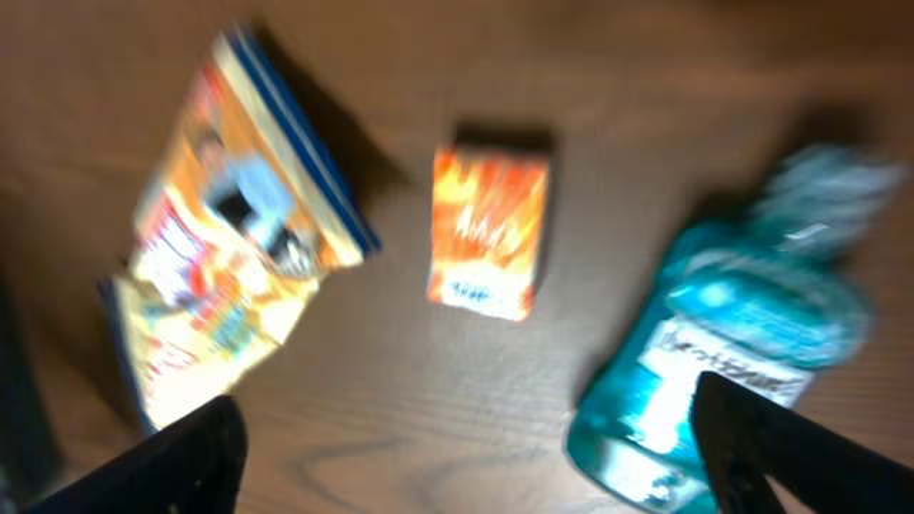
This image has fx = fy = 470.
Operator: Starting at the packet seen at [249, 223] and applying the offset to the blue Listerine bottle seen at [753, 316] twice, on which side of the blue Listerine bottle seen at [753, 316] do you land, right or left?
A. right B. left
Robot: A. right
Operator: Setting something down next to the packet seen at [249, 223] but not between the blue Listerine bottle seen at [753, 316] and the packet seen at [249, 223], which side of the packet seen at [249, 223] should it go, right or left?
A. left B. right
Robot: A. left
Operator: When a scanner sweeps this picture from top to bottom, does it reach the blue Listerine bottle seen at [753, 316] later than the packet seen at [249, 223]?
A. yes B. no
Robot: A. yes
